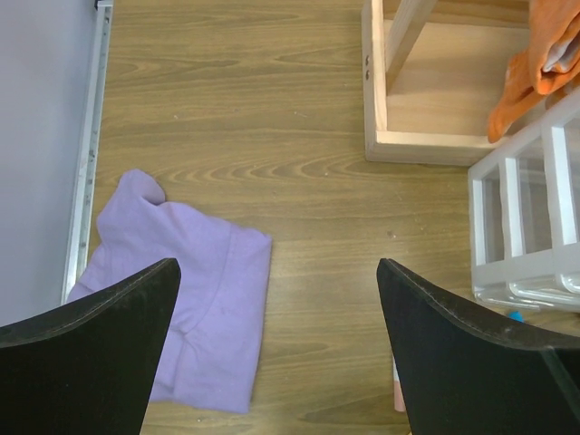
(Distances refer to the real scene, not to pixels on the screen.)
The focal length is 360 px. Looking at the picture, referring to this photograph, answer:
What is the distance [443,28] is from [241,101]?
1.021 feet

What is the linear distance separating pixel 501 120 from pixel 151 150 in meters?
0.402

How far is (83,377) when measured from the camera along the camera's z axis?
0.273 feet

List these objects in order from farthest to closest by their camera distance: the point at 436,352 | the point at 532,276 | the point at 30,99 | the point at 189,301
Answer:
the point at 30,99, the point at 189,301, the point at 532,276, the point at 436,352

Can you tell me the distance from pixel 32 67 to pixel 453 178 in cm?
52.4

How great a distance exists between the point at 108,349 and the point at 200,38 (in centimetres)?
50.1

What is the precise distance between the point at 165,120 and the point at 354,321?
1.134 ft

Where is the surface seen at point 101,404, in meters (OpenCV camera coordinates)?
(-0.049, 0.047, 0.091)

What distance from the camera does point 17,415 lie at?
65mm

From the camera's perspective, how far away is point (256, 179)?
0.444m

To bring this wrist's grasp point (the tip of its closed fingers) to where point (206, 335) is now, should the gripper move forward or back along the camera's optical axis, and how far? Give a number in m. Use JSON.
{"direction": "forward", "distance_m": 0.212}

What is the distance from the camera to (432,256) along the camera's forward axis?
428 millimetres

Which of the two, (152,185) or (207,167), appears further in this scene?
(207,167)

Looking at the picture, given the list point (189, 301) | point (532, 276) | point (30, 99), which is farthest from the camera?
point (30, 99)

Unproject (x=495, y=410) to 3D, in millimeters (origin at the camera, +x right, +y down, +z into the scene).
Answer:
(38, 35, 66)

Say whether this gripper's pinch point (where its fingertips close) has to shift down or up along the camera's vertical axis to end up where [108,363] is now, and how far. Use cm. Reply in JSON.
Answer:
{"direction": "down", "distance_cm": 1.9}

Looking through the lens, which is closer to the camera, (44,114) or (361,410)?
(361,410)

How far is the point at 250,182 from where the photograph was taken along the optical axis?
443mm

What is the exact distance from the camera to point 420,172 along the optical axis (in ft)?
1.493

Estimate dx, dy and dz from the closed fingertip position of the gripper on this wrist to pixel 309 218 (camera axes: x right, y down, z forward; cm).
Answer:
(2.7, -2.2, 28.5)

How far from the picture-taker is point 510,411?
6.2 cm

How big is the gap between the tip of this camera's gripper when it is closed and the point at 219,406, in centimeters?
26.7

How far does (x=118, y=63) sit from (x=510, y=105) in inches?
18.97

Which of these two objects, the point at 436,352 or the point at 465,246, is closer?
the point at 436,352

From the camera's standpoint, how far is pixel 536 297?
0.347m

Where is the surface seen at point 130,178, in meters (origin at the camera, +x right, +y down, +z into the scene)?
(-0.190, -0.050, 0.414)

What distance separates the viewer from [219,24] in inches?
19.72
